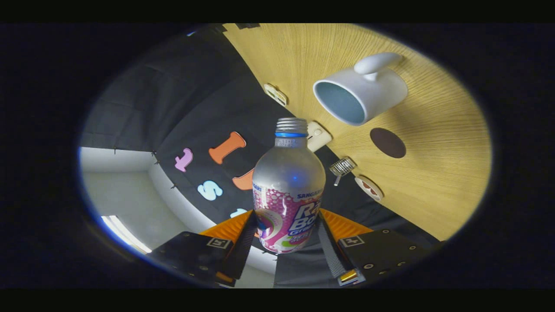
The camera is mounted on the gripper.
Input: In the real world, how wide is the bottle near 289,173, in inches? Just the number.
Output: 2.2
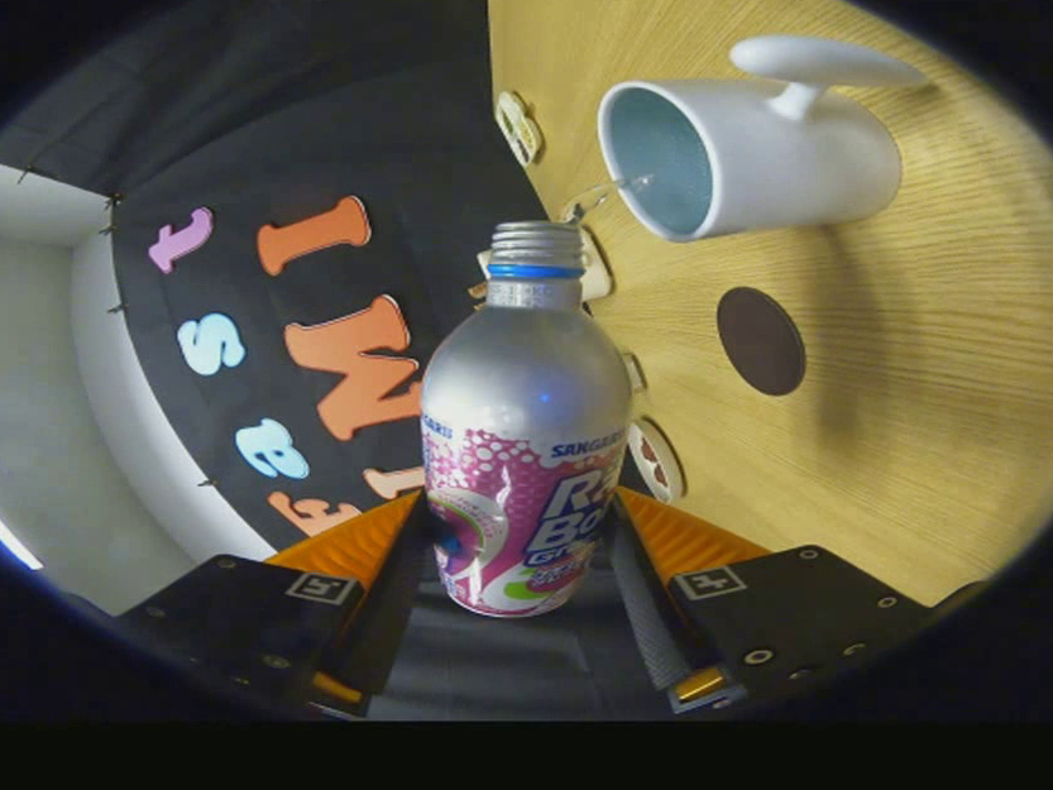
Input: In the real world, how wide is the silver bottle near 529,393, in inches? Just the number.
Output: 2.2
